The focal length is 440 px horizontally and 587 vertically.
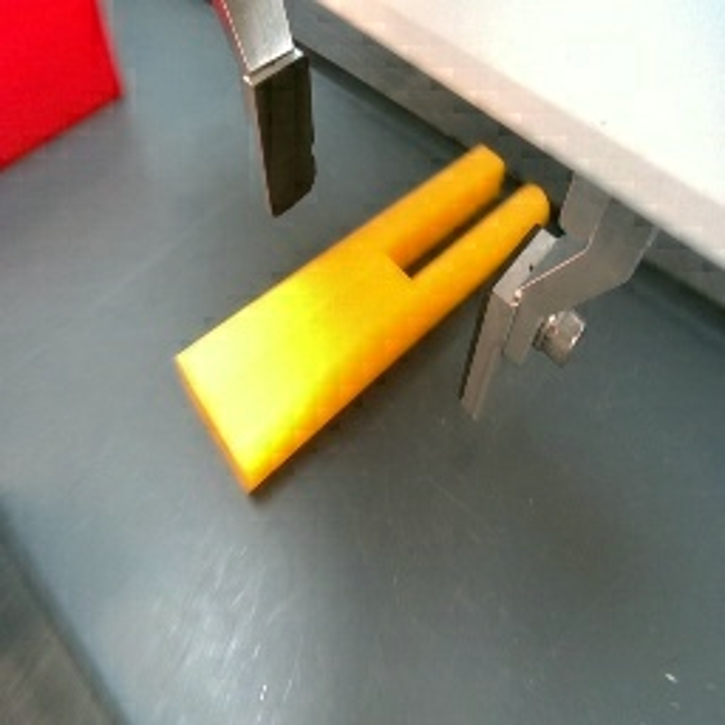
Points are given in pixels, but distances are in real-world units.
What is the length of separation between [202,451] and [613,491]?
12.9 centimetres

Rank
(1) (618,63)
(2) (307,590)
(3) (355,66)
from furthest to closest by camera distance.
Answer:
(3) (355,66)
(2) (307,590)
(1) (618,63)

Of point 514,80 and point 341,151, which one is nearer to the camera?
point 514,80

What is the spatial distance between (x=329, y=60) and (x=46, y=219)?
6.09 inches

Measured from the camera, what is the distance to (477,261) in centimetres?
16.6

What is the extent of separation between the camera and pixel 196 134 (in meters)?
0.217

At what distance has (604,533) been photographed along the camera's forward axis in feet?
0.432

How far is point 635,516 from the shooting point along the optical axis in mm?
135

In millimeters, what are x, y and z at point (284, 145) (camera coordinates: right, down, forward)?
(-22, -52, 142)

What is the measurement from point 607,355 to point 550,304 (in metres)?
0.078

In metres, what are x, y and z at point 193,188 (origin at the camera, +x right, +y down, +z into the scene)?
(-0.072, -0.058, 0.197)

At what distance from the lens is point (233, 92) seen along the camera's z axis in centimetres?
23.8

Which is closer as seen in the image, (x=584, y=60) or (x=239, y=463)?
(x=584, y=60)

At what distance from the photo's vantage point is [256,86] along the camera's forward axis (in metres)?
0.124

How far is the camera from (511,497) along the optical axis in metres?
0.136

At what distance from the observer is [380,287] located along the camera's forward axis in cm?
15.3

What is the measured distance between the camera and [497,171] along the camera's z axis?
0.194m

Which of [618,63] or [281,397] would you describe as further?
[281,397]

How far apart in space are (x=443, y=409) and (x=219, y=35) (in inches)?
9.05

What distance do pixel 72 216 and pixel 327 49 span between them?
14.7 cm

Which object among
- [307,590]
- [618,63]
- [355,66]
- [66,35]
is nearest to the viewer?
[618,63]

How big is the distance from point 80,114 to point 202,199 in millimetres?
80

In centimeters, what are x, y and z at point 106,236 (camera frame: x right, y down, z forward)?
(-10.1, -3.9, 17.9)
